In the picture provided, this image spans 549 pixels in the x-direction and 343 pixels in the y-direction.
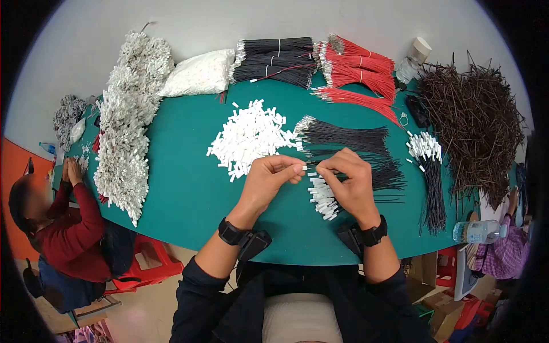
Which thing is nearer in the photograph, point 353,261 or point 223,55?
point 353,261

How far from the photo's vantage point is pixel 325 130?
379 mm

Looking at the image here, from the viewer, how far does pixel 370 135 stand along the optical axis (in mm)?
373

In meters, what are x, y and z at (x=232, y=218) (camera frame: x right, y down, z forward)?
(-0.063, 0.073, 0.284)

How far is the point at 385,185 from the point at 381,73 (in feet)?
1.093

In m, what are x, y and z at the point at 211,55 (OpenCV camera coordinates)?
(-0.179, -0.361, 0.421)

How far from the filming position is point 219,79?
0.410m

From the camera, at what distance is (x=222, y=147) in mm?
394

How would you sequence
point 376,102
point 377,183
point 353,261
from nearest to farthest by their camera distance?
point 353,261 < point 377,183 < point 376,102

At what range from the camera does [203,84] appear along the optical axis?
0.413 m

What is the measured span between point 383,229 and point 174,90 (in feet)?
2.049

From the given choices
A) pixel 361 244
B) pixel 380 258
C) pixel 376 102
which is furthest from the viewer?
pixel 376 102

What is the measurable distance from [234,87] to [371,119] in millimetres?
381

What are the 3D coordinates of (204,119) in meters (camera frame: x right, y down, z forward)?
(-0.174, -0.145, 0.425)

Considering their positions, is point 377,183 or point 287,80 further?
point 287,80

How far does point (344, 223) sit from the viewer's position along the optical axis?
32.3cm

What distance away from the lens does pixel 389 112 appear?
1.280 ft

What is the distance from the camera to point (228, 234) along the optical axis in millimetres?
282

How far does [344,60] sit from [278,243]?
0.501 m

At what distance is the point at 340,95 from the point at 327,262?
1.326 feet

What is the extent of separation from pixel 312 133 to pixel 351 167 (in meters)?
0.163

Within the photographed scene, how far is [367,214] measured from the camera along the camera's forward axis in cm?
25.1
